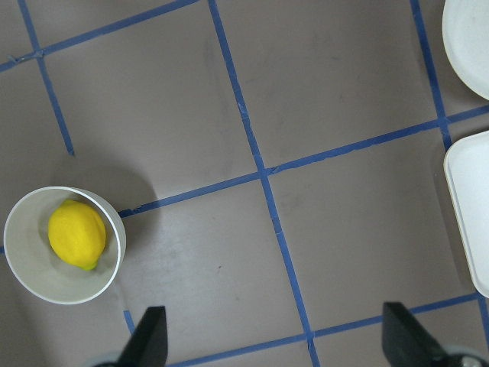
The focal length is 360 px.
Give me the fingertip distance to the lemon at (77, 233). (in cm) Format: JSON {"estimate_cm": 35.7}
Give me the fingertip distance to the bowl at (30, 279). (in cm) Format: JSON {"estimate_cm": 41.4}
